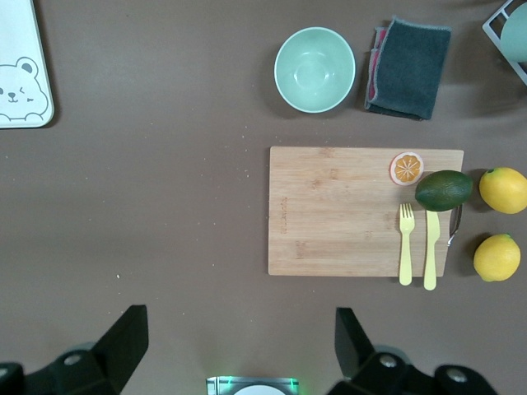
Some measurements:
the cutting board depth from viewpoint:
56.0 centimeters
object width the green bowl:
12.1 centimeters
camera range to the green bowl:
50.5 centimeters
